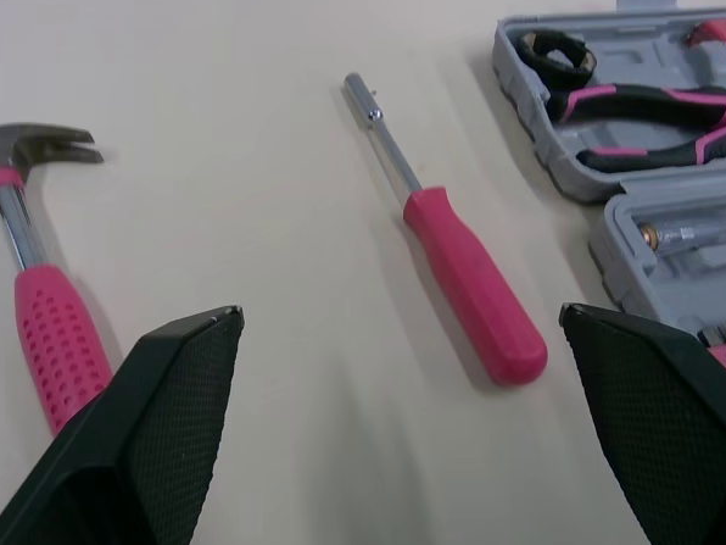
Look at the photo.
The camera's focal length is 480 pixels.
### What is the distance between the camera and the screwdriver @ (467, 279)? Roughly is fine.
18 cm

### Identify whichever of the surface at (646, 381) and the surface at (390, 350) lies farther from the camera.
the surface at (390, 350)

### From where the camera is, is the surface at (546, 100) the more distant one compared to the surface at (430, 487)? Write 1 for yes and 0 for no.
1

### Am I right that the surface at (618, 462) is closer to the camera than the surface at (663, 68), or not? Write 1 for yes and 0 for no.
1

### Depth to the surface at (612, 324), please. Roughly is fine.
8 cm

